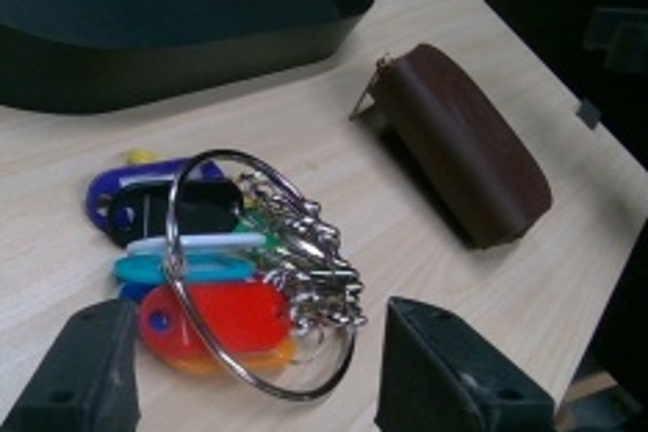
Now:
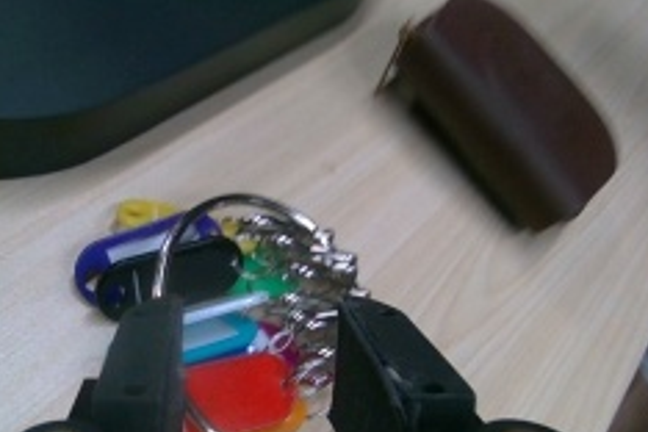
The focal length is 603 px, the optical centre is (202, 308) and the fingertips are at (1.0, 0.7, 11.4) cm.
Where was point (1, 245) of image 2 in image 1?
[18, 162]
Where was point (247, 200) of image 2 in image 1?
[248, 159]
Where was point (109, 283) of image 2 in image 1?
[119, 206]
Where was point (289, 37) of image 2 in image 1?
[282, 53]
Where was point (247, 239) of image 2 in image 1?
[247, 190]
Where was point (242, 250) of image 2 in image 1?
[242, 200]
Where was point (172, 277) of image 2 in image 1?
[180, 207]
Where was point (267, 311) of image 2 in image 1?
[260, 255]
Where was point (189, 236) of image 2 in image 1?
[196, 176]
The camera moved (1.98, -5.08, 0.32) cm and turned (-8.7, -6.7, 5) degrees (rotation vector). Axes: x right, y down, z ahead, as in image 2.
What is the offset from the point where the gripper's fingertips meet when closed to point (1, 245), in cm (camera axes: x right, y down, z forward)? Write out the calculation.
Same point in image 1: (18, 162)
Lens distortion: small
With the camera's turn undone = (18, 162) rotated by (8.7, 6.7, -5) degrees = (70, 81)
Disparity in y = 81 − 245 = -164 px
Pixels from centre = 81 − 308 = -227 px
Depth = (focal length × move down − pixels from centre × move ahead) ÷ disparity = (603 × (-5.08) − (-227) × 0.32) ÷ (-164) = (-3063.24 − (-72.64)) ÷ (-164) = -2990.6 ÷ (-164) = 18.2 cm
Right of the camera = (x − centre x) × depth ÷ focal length = (1 − 202) × 18.2 ÷ 603 = -6.1 cm
Down from the camera = (y − centre y) × depth ÷ focal length = (245 − 308) × 18.2 ÷ 603 = -1.9 cm
From the fingertips = (right, down, depth) − fingertips = (-6.1, -1.9, 18.2) − (1.0, 0.7, 11.4) = (-7.1, -2.6, 6.8) cm
Between the fingers? no
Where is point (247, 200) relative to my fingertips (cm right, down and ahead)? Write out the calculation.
Same point in image 1: (248, 159)
Lens distortion: small
With the camera's turn undone = (248, 159) rotated by (8.7, 6.7, -5) degrees = (306, 47)
Disparity in y = 47 − 200 = -153 px
Pixels from centre = 47 − 308 = -261 px
Depth = (focal length × move down − pixels from centre × move ahead) ÷ disparity = (603 × (-5.08) − (-261) × 0.32) ÷ (-153) = (-3063.24 − (-83.52)) ÷ (-153) = -2979.72 ÷ (-153) = 19.5 cm
Right of the camera = (x − centre x) × depth ÷ focal length = (247 − 202) × 19.5 ÷ 603 = 1.5 cm
Down from the camera = (y − centre y) × depth ÷ focal length = (200 − 308) × 19.5 ÷ 603 = -3.5 cm
From the fingertips = (right, down, depth) − fingertips = (1.5, -3.5, 19.5) − (1.0, 0.7, 11.4) = (0.5, -4.2, 8.1) cm
Between the fingers? no
